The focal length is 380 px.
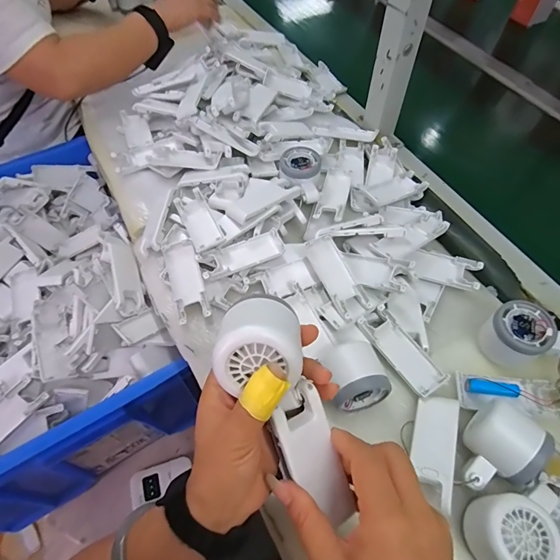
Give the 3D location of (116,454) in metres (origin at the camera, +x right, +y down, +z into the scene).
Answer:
(-0.245, 0.261, 0.563)

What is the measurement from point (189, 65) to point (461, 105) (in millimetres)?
1029

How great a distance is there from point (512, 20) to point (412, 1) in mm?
632

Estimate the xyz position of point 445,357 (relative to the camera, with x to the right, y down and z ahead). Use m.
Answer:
(0.191, 0.089, 0.433)

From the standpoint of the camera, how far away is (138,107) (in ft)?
1.983

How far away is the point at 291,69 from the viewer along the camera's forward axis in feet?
2.320

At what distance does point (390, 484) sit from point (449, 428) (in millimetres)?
173

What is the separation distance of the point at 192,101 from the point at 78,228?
30.1 cm

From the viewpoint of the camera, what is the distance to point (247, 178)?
52.3 cm

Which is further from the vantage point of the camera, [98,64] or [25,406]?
[98,64]

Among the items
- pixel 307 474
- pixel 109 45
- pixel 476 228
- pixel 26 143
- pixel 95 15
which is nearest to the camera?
pixel 307 474

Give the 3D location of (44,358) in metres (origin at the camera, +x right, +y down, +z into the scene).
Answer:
(-0.288, 0.096, 0.460)

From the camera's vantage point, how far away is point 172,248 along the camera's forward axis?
47.3cm

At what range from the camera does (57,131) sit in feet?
2.601

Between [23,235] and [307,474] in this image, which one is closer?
[307,474]

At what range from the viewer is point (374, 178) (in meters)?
0.560

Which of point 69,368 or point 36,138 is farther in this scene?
point 36,138

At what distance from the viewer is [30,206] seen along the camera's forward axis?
62.2 centimetres

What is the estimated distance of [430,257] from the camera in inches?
19.12

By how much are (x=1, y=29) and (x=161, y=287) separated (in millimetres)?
462

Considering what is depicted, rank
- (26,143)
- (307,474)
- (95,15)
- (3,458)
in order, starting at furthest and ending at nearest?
(95,15), (26,143), (3,458), (307,474)

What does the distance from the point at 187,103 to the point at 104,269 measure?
289 millimetres

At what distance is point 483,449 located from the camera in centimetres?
33.7
